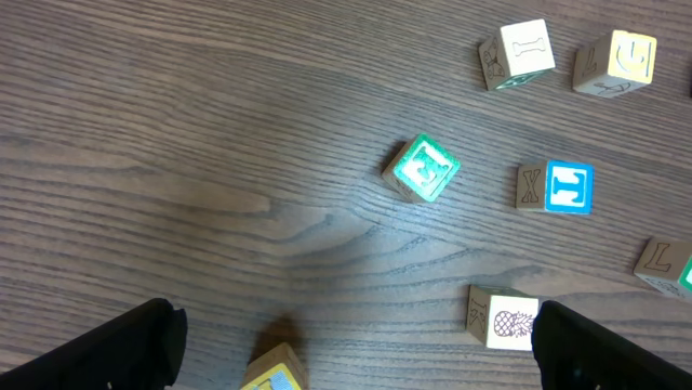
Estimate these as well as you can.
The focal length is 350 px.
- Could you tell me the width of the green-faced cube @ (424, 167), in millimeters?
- 33 millimeters
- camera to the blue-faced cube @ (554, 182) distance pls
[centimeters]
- 20.9 centimeters
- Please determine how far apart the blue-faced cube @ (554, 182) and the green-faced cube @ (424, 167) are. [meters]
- 0.080 meters
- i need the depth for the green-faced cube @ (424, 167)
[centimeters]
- 20.2 centimeters
